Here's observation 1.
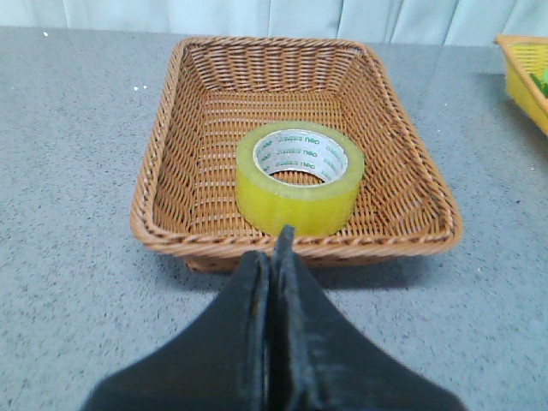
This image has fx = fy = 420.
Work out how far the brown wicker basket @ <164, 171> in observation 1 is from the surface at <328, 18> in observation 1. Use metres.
0.460 meters
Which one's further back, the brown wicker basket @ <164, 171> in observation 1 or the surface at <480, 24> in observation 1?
The surface at <480, 24> in observation 1
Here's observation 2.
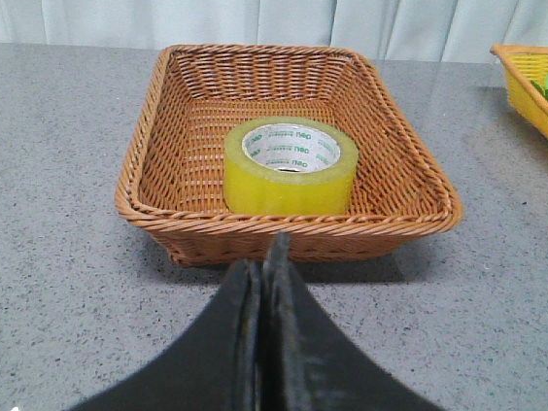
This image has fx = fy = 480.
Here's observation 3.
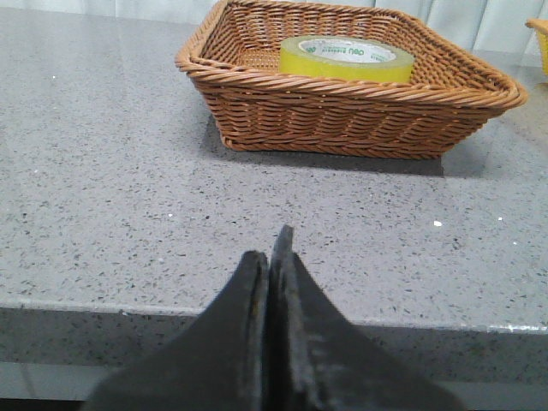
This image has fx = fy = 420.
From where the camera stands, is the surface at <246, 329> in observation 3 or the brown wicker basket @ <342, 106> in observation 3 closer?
The surface at <246, 329> in observation 3
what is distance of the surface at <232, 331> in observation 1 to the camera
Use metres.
0.075 meters
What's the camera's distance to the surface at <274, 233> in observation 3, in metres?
0.233 meters
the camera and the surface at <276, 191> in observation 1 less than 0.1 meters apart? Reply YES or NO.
NO
